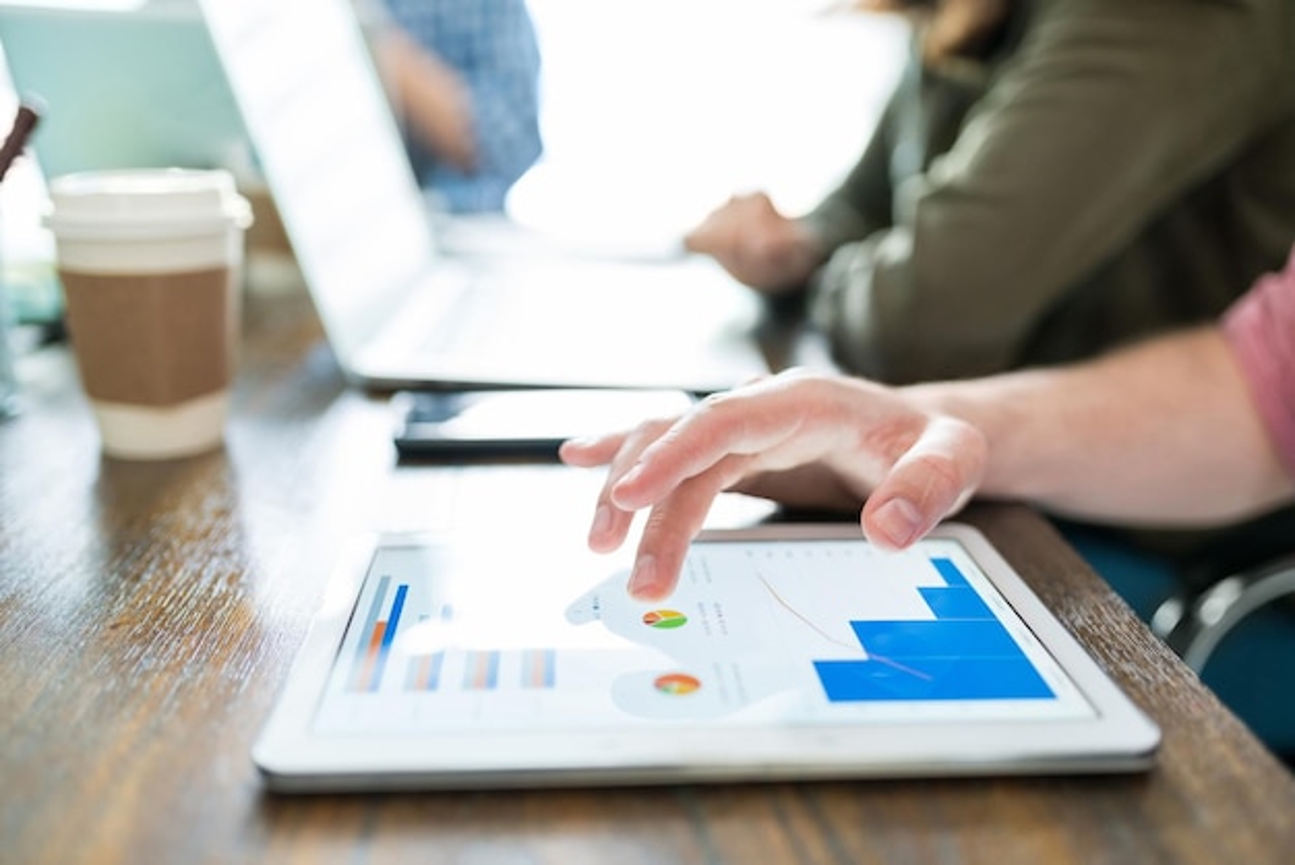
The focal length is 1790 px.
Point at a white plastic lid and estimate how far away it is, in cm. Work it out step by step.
Location: (145, 203)
Edges: (50, 205), (247, 201)
Apparent span = sqrt((247 - 50)^2 + (205 - 201)^2) = 197 px
True span: about 8.1 cm
Depth = focal length * true span / apparent span = 1790 * 8.1 / 197 = 73.6 cm
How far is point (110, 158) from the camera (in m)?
0.942
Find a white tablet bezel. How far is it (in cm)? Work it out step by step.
Location: (700, 748)
Edges: (265, 729), (1153, 723)
Apparent span = sqrt((1153 - 265)^2 + (729 - 723)^2) = 888 px
True span: about 26.0 cm
Depth = focal length * true span / apparent span = 1790 * 26.0 / 888 = 52.4 cm
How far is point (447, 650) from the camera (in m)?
0.579
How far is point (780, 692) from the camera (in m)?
0.555
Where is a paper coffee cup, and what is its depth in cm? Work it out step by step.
Location: (152, 303)
Edges: (141, 170), (166, 458)
Apparent span = sqrt((166 - 141)^2 + (458 - 170)^2) = 289 px
True span: about 12.1 cm
Depth = focal length * true span / apparent span = 1790 * 12.1 / 289 = 74.9 cm
